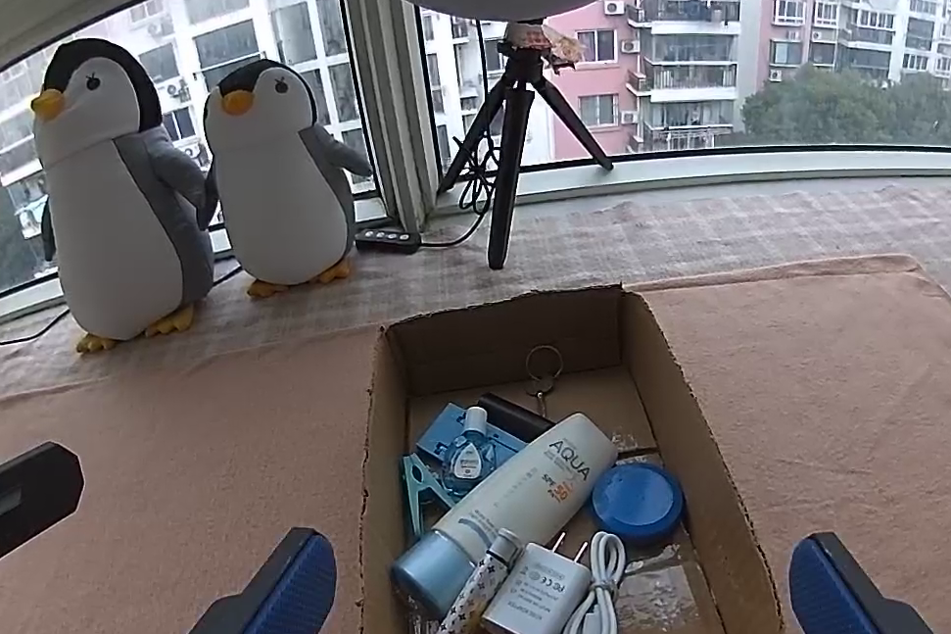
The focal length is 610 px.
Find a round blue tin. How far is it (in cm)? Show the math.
Position in the image: (637, 502)
Edge pixels: (603, 475), (675, 533)
Span in the image = sqrt((675 - 603)**2 + (533 - 475)**2) = 92 px
Actual span ~ 5.1 cm
Depth = focal length * actual span / span in the image = 610 * 5.1 / 92 = 33.8 cm
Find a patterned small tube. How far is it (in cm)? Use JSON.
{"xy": [461, 620], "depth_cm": 25.2}
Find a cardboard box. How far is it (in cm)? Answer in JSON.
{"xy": [722, 473], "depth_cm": 27.4}
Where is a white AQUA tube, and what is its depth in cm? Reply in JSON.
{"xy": [522, 502], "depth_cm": 30.3}
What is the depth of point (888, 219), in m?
0.57
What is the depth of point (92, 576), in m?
0.30
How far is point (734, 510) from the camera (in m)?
0.26
